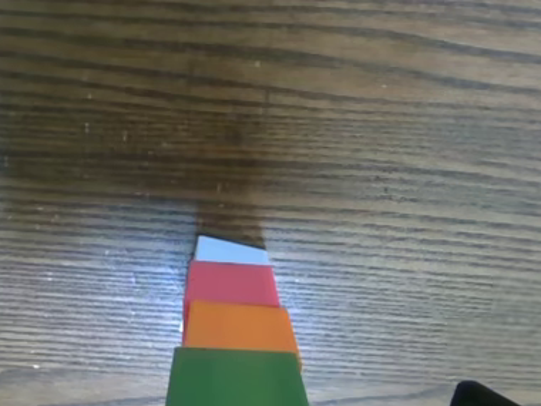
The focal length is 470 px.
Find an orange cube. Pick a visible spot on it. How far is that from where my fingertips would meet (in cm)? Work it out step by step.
Where the fingertips would meet: pixel (218, 404), depth ≈ 9.9 cm
Orange cube: pixel (227, 326), depth ≈ 10.9 cm
Forward = object depth - fingertip depth = 10.9 - 9.9 = 1.0 cm
Right of the fingertips ≈ 0.2 cm
Down from the fingertips ≈ -1.5 cm
Total distance = √(forward² + right² + down²) = √(1.0² + 0.2² + (-1.5)²) = 1.8 cm
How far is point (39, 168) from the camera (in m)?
0.16
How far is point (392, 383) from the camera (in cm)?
19.3
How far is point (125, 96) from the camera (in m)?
0.15
